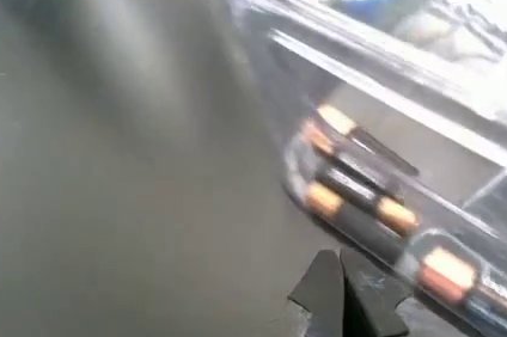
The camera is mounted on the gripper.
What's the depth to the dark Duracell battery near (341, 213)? Roughly 0.16 m
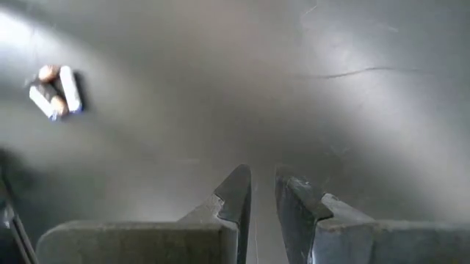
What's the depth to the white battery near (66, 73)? Roughly 0.23 m
